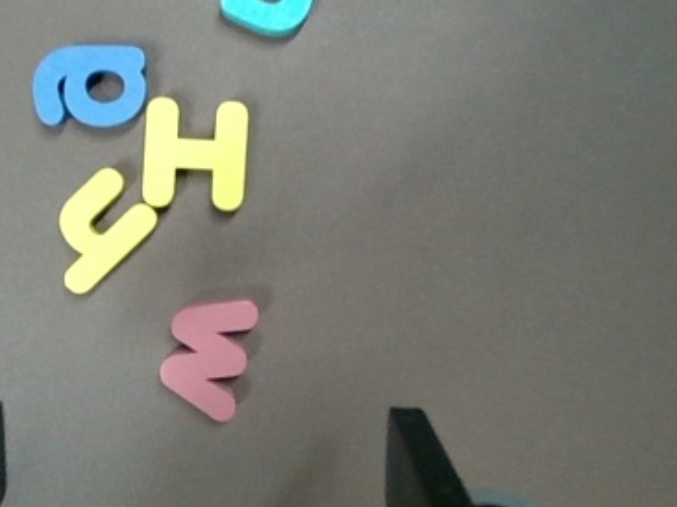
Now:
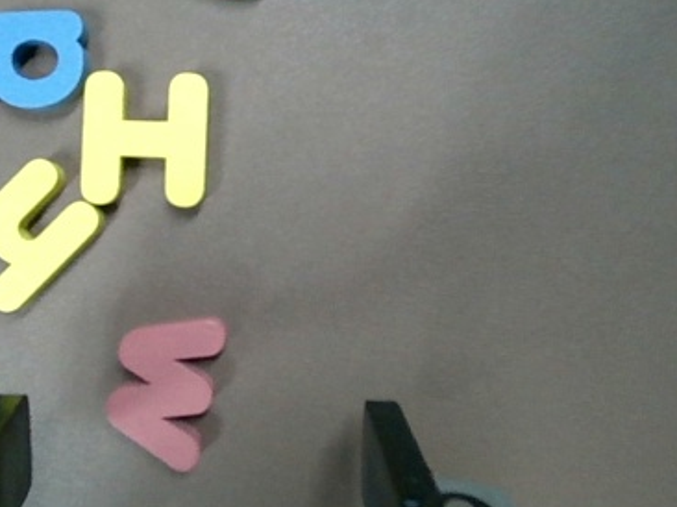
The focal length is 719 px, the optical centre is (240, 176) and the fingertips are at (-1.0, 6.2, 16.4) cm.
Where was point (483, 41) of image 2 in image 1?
[466, 81]
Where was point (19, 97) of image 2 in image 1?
[91, 117]
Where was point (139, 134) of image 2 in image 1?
[191, 150]
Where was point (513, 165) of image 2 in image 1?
[487, 181]
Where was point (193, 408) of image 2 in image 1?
[230, 371]
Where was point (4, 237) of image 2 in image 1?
[77, 232]
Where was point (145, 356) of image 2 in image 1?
[192, 329]
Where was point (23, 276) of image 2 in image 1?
[92, 264]
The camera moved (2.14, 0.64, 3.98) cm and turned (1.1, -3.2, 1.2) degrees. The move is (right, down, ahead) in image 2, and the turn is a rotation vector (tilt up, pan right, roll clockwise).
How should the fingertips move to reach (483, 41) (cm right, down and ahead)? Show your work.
In image 1: (466, 81)
Lens distortion: small
Corrected for the turn = (466, 81) rotated by (-1.1, 3.2, -1.2) degrees = (508, 88)
Shift in y = 88 - 41 = 47 px
Pixels from centre = 88 - 176 = -88 px
Depth = (focal length * move down - pixels from centre * move ahead) / shift = (719 * 0.64 - (-88) * 3.98) / 47 = (460.16 - (-350.24)) / 47 = 810.4 / 47 = 17.2 cm
Right of the camera = (x - centre x) * depth / focal length = (483 - 240) * 17.2 / 719 = 5.8 cm
Down from the camera = (y - centre y) * depth / focal length = (41 - 176) * 17.2 / 719 = -3.2 cm
Offset = (right, down, depth) - fingertips = (5.8, -3.2, 17.2) - (-1.0, 6.2, 16.4) = (6.8, -9.4, 0.8) cm
Between the fingers? no
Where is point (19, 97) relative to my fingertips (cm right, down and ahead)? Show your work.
In image 1: (91, 117)
Lens distortion: small
Corrected for the turn = (91, 117) rotated by (-1.1, 3.2, -1.2) degrees = (132, 134)
Shift in x = 132 - 19 = 113 px
Pixels from centre = 132 - 240 = -108 px
Depth = (focal length * move right - pixels from centre * move ahead) / shift = (719 * 2.14 - (-108) * 3.98) / 113 = (1538.66 - (-429.84)) / 113 = 1968.5 / 113 = 17.4 cm
Right of the camera = (x - centre x) * depth / focal length = (19 - 240) * 17.4 / 719 = -5.3 cm
Down from the camera = (y - centre y) * depth / focal length = (97 - 176) * 17.4 / 719 = -1.9 cm
Offset = (right, down, depth) - fingertips = (-5.3, -1.9, 17.4) - (-1.0, 6.2, 16.4) = (-4.3, -8.1, 1.0) cm
Between the fingers? no
